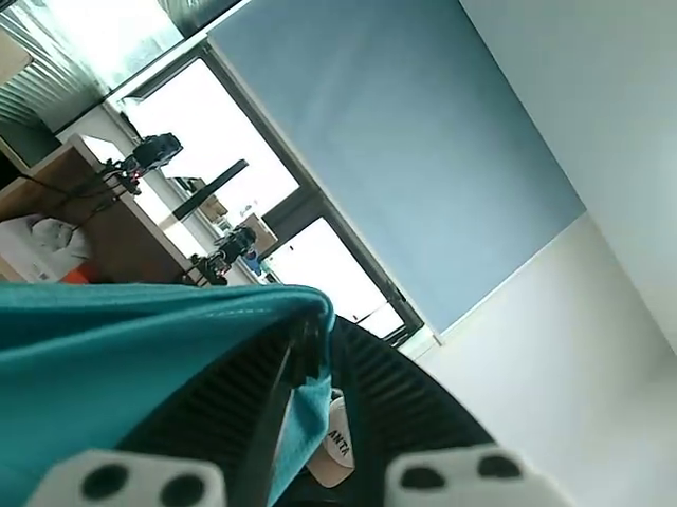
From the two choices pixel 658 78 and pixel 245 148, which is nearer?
pixel 658 78

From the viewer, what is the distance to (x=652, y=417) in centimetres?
325.3

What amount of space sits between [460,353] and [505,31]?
1846 millimetres

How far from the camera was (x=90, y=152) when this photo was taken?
156.4 centimetres

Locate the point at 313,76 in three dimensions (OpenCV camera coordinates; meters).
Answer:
(-0.178, -0.927, 2.494)

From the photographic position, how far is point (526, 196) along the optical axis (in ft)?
9.25

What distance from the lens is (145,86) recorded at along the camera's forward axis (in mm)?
2547

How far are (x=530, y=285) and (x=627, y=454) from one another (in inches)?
56.02

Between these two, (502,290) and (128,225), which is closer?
(128,225)

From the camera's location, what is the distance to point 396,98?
102.02 inches

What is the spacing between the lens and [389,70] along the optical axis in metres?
2.56

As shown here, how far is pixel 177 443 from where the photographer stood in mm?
84

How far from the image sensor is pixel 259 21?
94.77 inches

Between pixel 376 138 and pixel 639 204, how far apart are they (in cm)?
148.2

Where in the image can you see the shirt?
(128,360)

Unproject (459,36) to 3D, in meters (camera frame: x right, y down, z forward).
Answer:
(0.612, -1.191, 2.619)

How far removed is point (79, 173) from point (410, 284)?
1.78m

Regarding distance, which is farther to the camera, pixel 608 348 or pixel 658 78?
pixel 608 348
